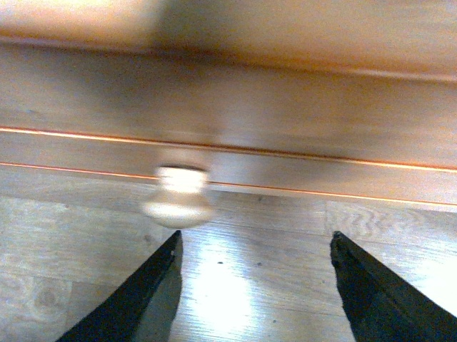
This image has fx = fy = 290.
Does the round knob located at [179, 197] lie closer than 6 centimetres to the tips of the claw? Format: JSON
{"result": true}
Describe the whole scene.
A blurry, close view shows the edge of a brown wooden surface, like the front of a cabinet or drawer, with a small, shiny, light-coloured knob on it. Below it is a greyish wood-grain floor with a bright reflection. Two dark gripper fingers reach in from the bottom of the photo.
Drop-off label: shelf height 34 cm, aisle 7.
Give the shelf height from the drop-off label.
34 cm
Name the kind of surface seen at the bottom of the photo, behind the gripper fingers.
Greyish wood-grain floor
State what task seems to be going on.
Reaching for a knob, perhaps to open a drawer or cabinet
